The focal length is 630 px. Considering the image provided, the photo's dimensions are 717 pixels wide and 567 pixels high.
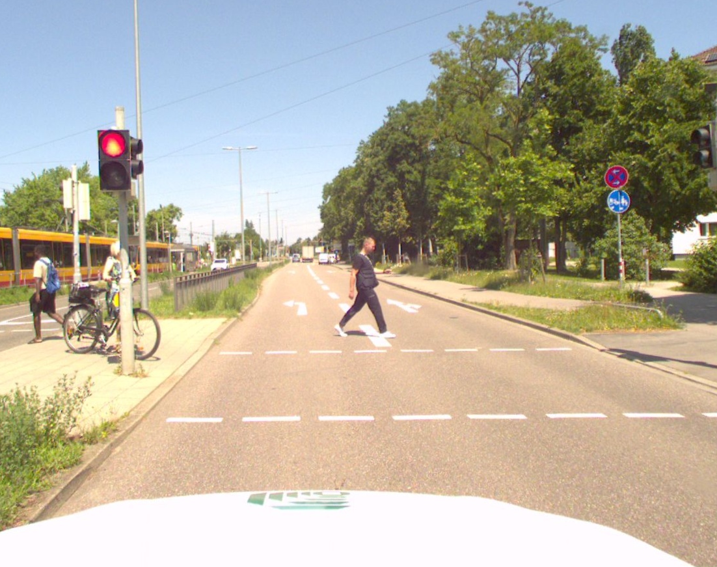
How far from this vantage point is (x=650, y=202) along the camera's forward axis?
30.7 m

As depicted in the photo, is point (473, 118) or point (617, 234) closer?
point (617, 234)

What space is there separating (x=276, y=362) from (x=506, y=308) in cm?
820

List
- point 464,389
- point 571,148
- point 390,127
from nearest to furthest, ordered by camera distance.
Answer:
point 464,389 → point 571,148 → point 390,127

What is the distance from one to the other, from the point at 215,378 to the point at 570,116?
3387 cm

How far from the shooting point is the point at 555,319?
1285 centimetres

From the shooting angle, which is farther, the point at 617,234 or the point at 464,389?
the point at 617,234

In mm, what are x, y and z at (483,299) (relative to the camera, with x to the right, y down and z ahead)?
(3526, 426, 19072)

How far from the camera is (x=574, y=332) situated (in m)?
11.3

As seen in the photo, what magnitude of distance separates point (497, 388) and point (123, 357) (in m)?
4.49

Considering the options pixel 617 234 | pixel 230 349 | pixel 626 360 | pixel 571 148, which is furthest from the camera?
pixel 571 148

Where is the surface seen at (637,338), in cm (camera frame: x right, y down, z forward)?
(438, 85, 1073)

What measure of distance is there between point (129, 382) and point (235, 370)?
153 cm

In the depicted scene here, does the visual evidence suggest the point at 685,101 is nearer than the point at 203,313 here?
No

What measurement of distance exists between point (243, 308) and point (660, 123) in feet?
72.0

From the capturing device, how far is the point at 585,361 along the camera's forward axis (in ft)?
30.2

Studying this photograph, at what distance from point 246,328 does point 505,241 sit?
27.5 m

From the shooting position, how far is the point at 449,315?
51.1ft

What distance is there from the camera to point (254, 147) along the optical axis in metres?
40.9

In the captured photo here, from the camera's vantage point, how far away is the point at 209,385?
7.37 meters

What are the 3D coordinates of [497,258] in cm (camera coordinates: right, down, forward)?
(849, -162, 4111)

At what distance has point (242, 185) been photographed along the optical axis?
41.2 meters

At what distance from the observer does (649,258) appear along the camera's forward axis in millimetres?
27428
